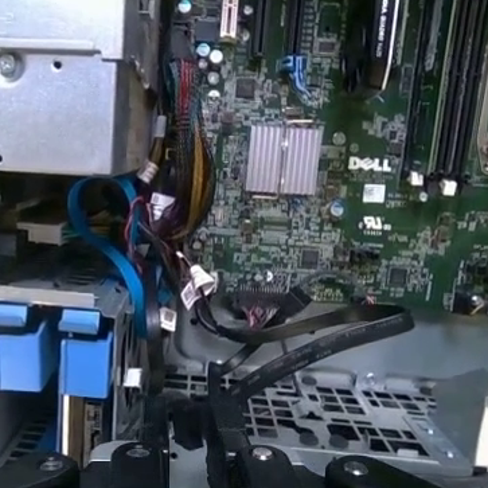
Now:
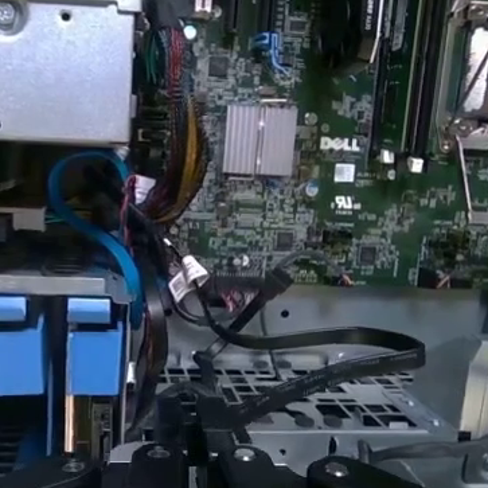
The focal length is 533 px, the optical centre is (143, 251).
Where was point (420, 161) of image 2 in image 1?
[452, 184]
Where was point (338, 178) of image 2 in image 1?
[367, 198]
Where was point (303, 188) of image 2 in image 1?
[329, 208]
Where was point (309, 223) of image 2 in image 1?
[336, 242]
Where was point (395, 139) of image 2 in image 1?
[423, 161]
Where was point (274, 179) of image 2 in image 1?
[300, 198]
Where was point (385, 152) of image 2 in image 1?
[413, 174]
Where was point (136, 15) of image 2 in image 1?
[118, 62]
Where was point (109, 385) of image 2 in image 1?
[99, 388]
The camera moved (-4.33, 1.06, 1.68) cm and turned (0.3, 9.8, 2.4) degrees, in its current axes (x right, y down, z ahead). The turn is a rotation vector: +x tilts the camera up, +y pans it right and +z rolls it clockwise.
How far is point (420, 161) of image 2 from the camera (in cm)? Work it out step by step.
Match in image 1: (452, 184)
Lens distortion: small
Without the rotation = (452, 184) rotated by (-0.3, -9.8, -2.4) degrees = (337, 182)
Shift in x = 337 - 420 = -83 px
Pixels from centre = 337 - 143 = 194 px
Depth = (focal length · move right - pixels from centre · move ahead) / shift = (533 · (-4.33) - 194 · 1.68) / (-83) = (-2307.89 - 325.92) / (-83) = -2633.81 / (-83) = 31.7 cm
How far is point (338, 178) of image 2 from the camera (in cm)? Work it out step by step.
Match in image 1: (367, 198)
Lens distortion: small
Without the rotation = (367, 198) rotated by (-0.3, -9.8, -2.4) degrees = (264, 197)
Shift in x = 264 - 338 = -74 px
Pixels from centre = 264 - 143 = 121 px
Depth = (focal length · move right - pixels from centre · move ahead) / shift = (533 · (-4.33) - 121 · 1.68) / (-74) = (-2307.89 - 203.28) / (-74) = -2511.17 / (-74) = 33.9 cm
